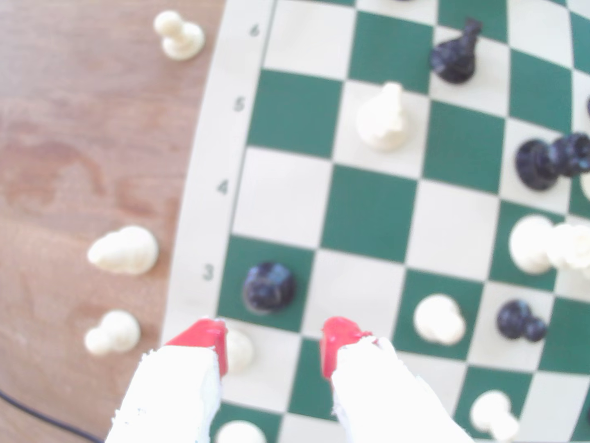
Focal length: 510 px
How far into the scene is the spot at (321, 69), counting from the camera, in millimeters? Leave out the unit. 215
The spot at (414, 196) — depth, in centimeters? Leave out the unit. 21.0
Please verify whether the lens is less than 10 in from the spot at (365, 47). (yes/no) Yes.
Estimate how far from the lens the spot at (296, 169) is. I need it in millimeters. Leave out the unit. 214
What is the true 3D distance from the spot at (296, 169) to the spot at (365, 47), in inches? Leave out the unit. 2.5
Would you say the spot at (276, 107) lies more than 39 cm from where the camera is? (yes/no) No.
